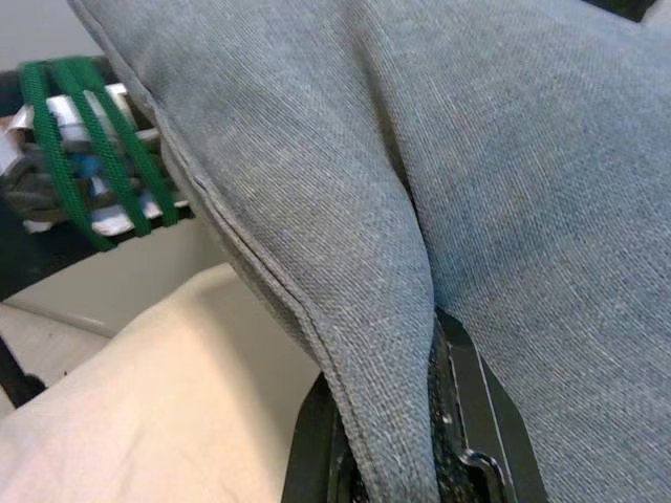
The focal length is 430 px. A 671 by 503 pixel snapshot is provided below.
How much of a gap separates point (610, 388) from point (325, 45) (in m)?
0.111

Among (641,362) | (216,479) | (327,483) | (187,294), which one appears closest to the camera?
(327,483)

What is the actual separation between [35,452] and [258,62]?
343 mm

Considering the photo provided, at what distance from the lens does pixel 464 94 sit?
0.108 meters

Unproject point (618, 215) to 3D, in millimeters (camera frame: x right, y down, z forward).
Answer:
(62, -8, 95)

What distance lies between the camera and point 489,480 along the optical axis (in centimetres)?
6.1

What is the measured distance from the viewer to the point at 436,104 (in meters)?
0.108

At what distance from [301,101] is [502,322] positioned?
0.075 metres

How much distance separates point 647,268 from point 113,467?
33.0cm

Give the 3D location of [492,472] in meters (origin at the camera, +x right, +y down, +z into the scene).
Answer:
(0.022, 0.032, 0.062)

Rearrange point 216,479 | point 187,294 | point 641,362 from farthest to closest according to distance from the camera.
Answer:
point 187,294, point 216,479, point 641,362

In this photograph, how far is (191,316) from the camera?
0.393 m

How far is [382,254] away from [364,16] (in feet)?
0.253

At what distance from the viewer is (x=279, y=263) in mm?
88

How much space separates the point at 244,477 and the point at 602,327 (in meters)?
0.260

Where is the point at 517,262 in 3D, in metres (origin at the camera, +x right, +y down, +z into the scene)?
(0.042, 0.002, 0.101)

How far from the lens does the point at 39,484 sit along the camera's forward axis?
0.963 feet

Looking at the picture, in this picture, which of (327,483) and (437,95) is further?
(437,95)

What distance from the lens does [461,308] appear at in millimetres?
105

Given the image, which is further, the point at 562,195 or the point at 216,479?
the point at 216,479

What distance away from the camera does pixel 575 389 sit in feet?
0.289

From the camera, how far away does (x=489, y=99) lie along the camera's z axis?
4.17 inches

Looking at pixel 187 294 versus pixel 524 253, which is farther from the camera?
pixel 187 294
